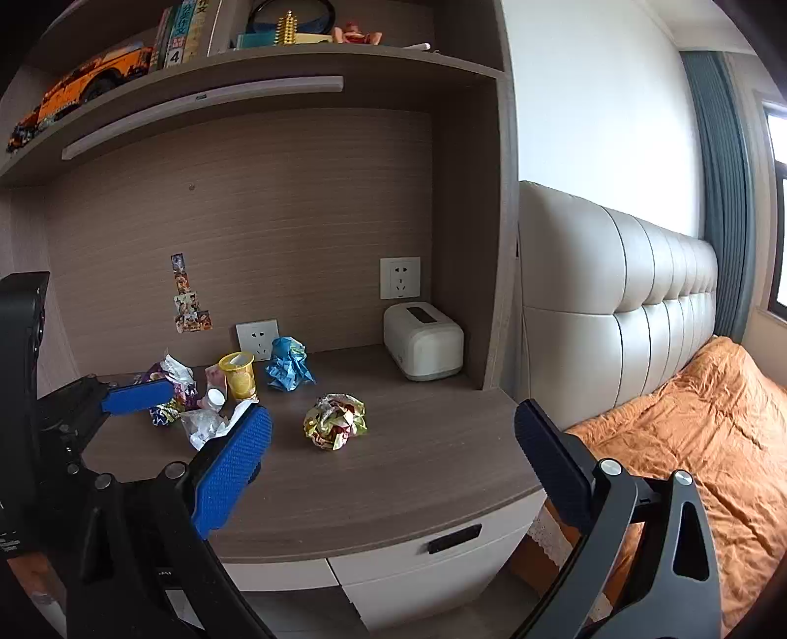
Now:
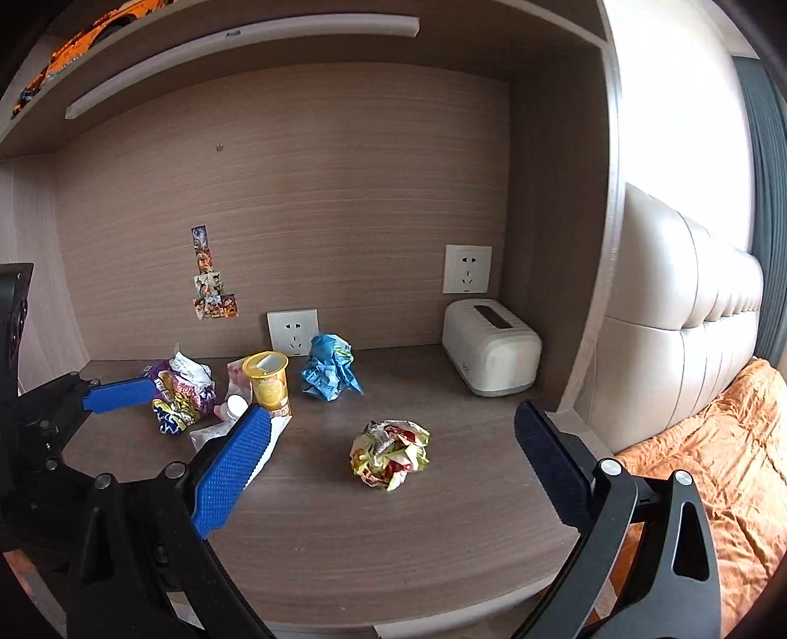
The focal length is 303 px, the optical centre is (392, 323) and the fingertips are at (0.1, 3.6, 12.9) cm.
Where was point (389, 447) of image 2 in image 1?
[332, 414]
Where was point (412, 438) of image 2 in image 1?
[352, 410]
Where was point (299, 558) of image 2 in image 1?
[266, 505]
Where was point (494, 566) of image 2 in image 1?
[423, 505]
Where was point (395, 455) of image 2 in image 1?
[337, 420]
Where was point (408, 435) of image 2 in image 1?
[349, 407]
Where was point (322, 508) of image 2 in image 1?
[284, 468]
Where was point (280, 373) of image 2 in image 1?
[248, 366]
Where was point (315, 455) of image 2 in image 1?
[278, 430]
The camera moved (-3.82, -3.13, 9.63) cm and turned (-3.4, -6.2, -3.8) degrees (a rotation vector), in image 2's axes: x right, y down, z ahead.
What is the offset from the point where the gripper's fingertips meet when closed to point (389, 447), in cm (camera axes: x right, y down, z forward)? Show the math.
Same point in image 1: (332, 414)
Lens distortion: small
Corrected for the turn = (332, 414) rotated by (3.4, 6.2, 3.8) degrees = (361, 390)
Shift in y = 390 - 447 = -57 px
Pixels from centre = 390 - 323 = 67 px
Depth = (focal length * move down - pixels from centre * move ahead) / shift = (303 * (-3.13) - 67 * 9.63) / (-57) = (-948.39 - 645.21) / (-57) = -1593.6 / (-57) = 28.0 cm
Right of the camera ~ -0.3 cm
Down from the camera ~ 12.2 cm
From the fingertips = (right, down, depth) - fingertips = (-0.3, 12.2, 28.0) - (0.1, 3.6, 12.9) = (-0.4, 8.6, 15.1) cm
If I closed now, would that point be between the fingertips? no
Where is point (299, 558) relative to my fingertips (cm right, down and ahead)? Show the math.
Same point in image 1: (266, 505)
Lens distortion: too large to triangulate
Estimated depth ~ 19.6 cm
Right of the camera ~ -8.2 cm
Down from the camera ~ 20.7 cm
From the fingertips = (right, down, depth) - fingertips = (-8.2, 20.7, 19.6) - (0.1, 3.6, 12.9) = (-8.3, 17.1, 6.7) cm
If I closed now, would that point be between the fingertips? no
